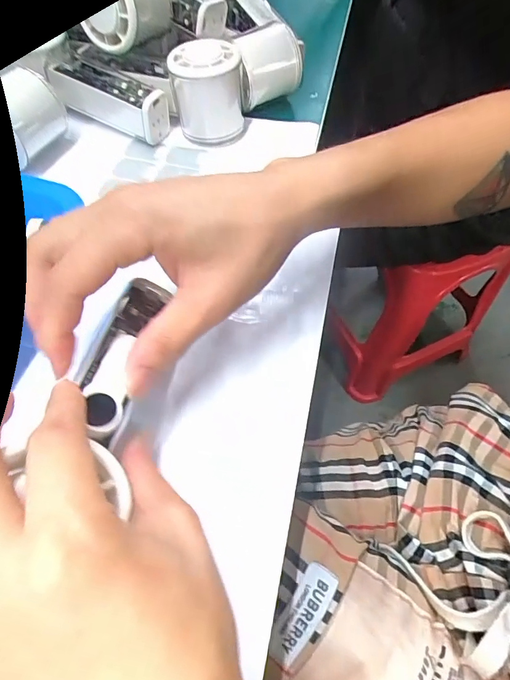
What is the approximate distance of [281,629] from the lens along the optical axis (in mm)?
251

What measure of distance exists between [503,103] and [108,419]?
0.969ft

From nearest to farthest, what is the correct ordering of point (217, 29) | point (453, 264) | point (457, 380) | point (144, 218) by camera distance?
point (144, 218), point (217, 29), point (453, 264), point (457, 380)

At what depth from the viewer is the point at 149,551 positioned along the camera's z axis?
0.12 meters

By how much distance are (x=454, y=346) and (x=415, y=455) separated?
2.298 feet

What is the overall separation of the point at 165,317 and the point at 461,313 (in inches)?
46.82

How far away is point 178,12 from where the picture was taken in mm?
352

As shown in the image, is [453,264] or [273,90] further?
[453,264]

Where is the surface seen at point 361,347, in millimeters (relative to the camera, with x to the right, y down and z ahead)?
(243, 16, 927)

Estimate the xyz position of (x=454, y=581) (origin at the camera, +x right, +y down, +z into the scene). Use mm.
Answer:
(148, 179, 302)

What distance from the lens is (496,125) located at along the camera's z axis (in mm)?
245

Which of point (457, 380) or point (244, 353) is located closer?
point (244, 353)

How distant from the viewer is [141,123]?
33.2 centimetres

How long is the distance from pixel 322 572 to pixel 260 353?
5.85 inches

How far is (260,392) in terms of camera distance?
0.26 m

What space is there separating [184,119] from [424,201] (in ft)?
0.73

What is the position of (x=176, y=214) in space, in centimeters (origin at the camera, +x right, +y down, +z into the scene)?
(-3.1, -5.0, 16.2)

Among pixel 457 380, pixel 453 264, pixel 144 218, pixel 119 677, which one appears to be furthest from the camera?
pixel 457 380

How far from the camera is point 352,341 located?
94.4cm

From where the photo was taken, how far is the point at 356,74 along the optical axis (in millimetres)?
488

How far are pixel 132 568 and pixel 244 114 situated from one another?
0.36m

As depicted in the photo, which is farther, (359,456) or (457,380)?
(457,380)

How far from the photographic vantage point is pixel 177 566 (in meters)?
0.13
